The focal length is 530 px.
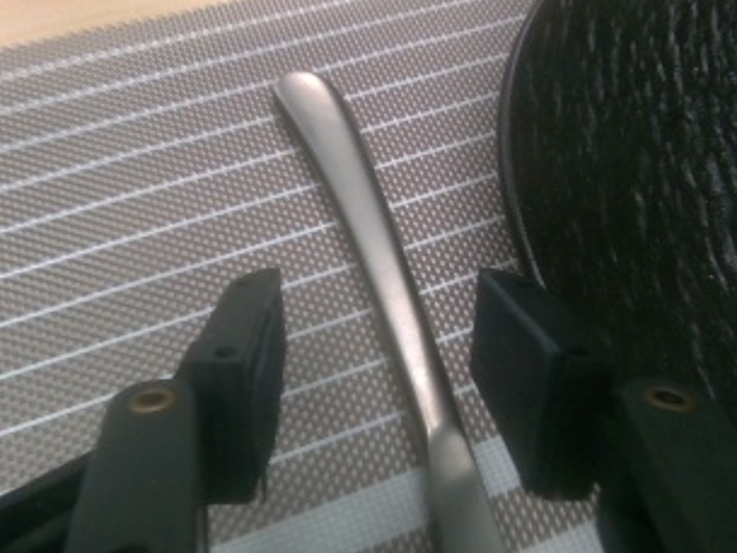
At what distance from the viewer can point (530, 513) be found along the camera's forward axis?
0.376 ft

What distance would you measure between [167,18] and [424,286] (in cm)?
11.3

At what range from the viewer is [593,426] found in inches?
2.96

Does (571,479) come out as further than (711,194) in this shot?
No

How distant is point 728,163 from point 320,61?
11.4cm

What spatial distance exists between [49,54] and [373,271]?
115 millimetres

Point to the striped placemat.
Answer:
[93, 206]

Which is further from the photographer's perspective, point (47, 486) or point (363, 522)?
point (363, 522)

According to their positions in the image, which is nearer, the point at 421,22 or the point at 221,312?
the point at 221,312

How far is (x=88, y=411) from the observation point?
0.112 m

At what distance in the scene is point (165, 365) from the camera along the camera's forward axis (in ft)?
0.388

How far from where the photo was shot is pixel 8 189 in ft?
0.427

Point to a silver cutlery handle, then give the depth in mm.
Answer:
(385,266), 131 mm

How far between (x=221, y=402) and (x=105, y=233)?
79 millimetres

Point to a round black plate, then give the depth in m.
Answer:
(687,194), 0.138 m

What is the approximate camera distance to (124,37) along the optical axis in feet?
0.496

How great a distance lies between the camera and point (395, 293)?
12.9cm

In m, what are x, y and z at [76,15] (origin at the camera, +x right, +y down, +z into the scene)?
(-0.089, -0.080, 0.153)

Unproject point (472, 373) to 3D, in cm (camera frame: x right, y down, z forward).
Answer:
(2.4, 2.2, 12.2)

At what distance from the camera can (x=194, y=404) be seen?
0.068 metres
